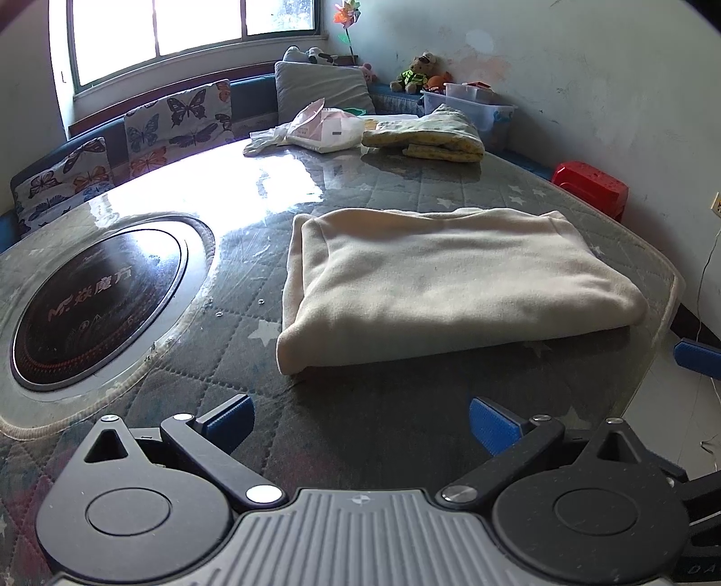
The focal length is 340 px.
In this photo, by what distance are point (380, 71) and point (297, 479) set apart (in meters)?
2.55

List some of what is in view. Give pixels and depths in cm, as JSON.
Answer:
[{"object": "plastic bag", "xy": [324, 127], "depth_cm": 44.1}, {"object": "round cooktop inset", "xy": [98, 301], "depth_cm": 25.0}, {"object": "folded cream garment", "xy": [450, 283], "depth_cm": 21.5}, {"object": "table", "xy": [383, 433], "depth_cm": 17.0}]

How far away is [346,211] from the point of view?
260mm

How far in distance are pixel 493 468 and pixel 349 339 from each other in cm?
11.2

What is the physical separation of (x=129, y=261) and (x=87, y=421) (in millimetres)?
196

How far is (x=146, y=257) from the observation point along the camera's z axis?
0.975 feet

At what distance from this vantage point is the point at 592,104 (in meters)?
0.99

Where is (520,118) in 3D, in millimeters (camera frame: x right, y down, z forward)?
(794, -996, 1342)

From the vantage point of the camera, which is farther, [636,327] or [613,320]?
[636,327]

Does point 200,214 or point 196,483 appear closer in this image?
point 196,483

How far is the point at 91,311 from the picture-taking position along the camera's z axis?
0.24 meters

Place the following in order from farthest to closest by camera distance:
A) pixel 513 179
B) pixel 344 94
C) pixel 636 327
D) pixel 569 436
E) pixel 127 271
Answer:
pixel 344 94, pixel 513 179, pixel 127 271, pixel 636 327, pixel 569 436

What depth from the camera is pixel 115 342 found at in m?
0.22

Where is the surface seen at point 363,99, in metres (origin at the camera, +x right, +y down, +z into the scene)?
(0.005, -1.322, 1.739)

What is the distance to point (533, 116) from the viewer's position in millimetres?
1276

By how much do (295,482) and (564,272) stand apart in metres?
0.23

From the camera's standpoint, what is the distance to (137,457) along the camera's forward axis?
65 mm

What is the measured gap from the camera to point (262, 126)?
66.10 inches
